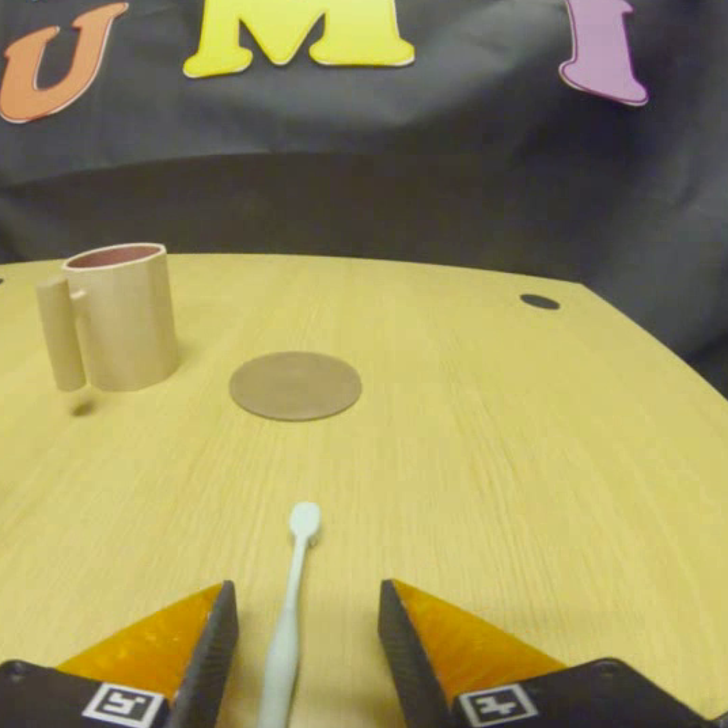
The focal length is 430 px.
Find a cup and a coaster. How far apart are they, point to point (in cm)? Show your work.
Cup: pixel (106, 310), depth ≈ 26.8 cm
Coaster: pixel (287, 385), depth ≈ 31.8 cm
Difference across the image ≈ 13.5 cm
Depth difference = 31.8 - 26.8 = 5.0 cm
Straight-line distance = √(difference across the image² + depth difference²) = √(13.5² + 5.0²) = 14.4 cm
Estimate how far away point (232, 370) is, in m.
0.338
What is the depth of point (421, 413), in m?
0.289
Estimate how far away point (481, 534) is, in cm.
19.3
